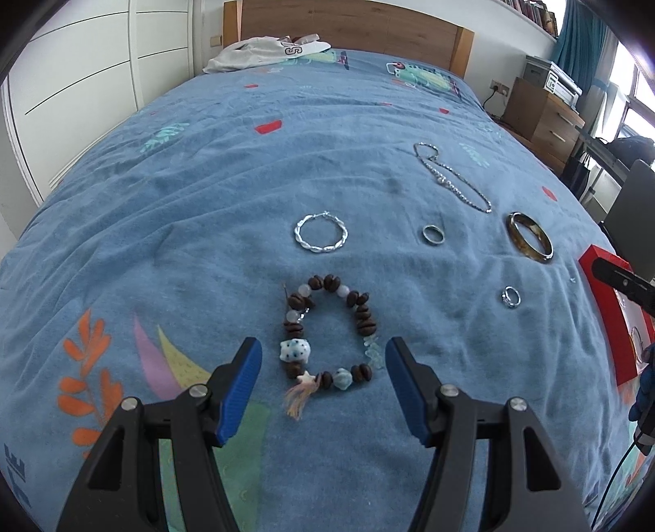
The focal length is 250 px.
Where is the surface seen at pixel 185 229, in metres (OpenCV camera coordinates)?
(-0.111, -0.037, 0.176)

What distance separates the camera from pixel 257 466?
97mm

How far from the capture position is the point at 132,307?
0.450 ft

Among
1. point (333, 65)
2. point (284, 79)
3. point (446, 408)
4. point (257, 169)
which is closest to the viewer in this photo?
point (446, 408)

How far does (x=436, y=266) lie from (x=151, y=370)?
20.9 centimetres

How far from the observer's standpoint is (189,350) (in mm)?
128

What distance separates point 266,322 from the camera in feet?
0.473

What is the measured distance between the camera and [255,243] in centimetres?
17.6

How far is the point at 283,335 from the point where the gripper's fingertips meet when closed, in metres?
0.025

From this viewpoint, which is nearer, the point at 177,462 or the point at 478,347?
the point at 177,462

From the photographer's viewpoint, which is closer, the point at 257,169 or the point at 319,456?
the point at 319,456

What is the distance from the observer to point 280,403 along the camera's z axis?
11.9 cm

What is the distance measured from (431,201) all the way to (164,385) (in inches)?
10.42

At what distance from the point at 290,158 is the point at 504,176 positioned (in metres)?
0.358

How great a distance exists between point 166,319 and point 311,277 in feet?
0.323

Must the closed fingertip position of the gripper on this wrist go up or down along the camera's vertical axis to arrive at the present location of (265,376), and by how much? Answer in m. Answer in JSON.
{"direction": "down", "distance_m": 0.020}

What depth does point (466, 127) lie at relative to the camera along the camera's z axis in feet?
1.574

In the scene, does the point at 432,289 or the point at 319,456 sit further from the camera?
the point at 432,289

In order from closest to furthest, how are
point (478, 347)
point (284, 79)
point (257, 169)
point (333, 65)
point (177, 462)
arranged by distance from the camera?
point (177, 462) → point (478, 347) → point (257, 169) → point (284, 79) → point (333, 65)

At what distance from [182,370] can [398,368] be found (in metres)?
0.116

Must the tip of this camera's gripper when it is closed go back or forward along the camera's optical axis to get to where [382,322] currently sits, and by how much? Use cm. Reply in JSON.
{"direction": "forward", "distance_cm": 2.2}

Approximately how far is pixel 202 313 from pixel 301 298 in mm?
63

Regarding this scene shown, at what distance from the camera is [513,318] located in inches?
6.21

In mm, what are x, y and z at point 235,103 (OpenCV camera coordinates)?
(-176, -341, 391)

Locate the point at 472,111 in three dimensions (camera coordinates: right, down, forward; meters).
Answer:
(0.622, -0.695, 0.755)

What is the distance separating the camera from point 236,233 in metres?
0.180

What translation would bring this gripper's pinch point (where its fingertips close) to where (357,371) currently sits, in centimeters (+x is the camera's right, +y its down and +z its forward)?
(1.8, 1.8, 0.0)
